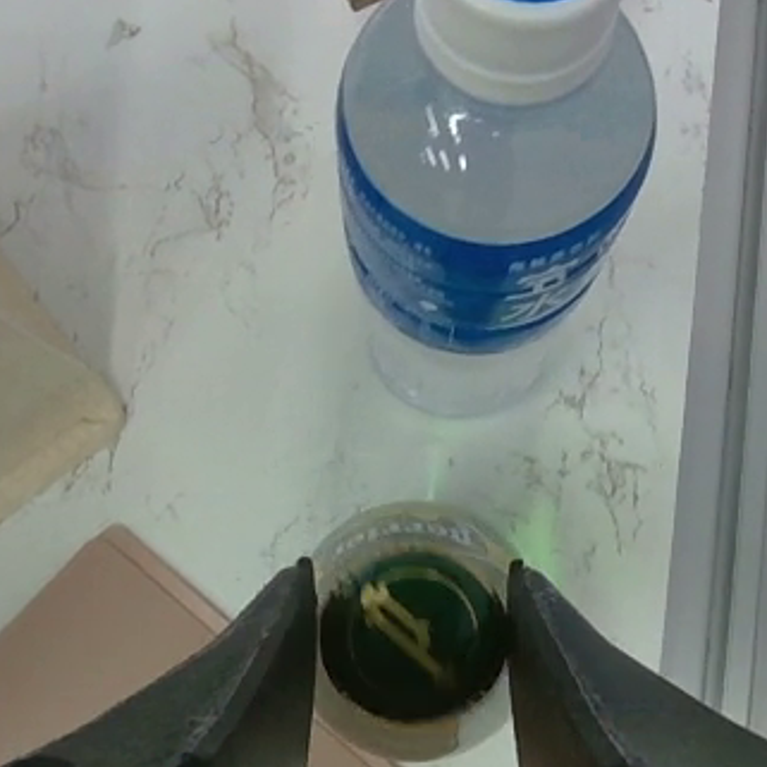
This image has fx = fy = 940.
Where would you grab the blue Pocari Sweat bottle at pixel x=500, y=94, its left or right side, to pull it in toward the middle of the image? left
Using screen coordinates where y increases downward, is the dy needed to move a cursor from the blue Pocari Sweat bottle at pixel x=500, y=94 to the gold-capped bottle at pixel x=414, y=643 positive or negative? positive
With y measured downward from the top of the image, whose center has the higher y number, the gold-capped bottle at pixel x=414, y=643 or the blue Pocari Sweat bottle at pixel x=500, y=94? the gold-capped bottle
